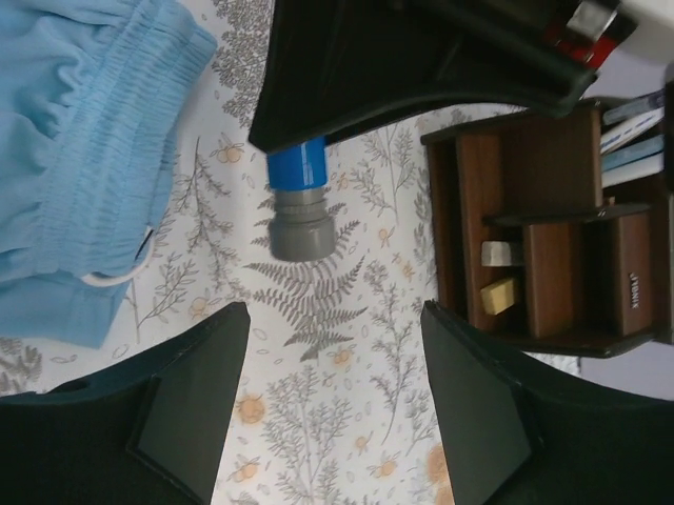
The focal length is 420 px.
Q: Quick check: fingertips to the dark wooden organizer at [516, 178], along the approach axis, how far, in cm? Number only.
A: 19.0
Q: Quick check: fingertips to the blue cylinder at [296, 168], along the approach axis, how far, in cm? Number only.
A: 6.3
Q: Quick check: fingertips to the blue-capped cylinder at [300, 226], along the approach axis, how far, in cm? Number only.
A: 4.8
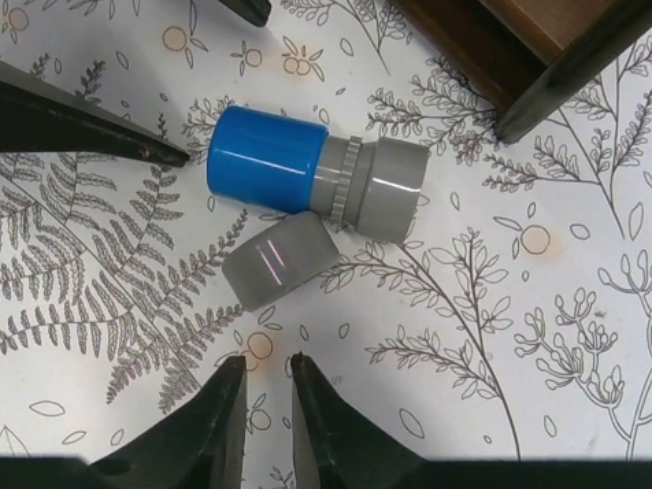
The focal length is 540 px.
Q: Quick check: fingertips to the dark wooden organizer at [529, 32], along the approach axis, how far, in cm? Number only.
A: 5.0
Q: Quick check: fingertips to the blue cylinder, along the approach axis, how far, in cm? Number only.
A: 4.6
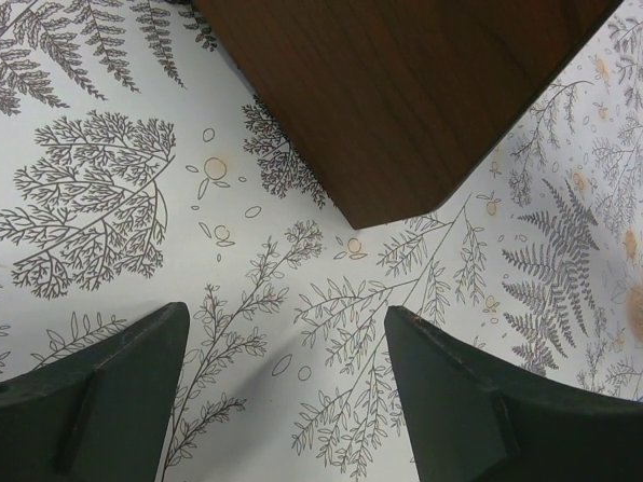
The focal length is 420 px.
Q: Quick check: fingertips to the dark wooden organizer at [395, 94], along the approach axis, how far, in cm? Number only.
A: 4.7
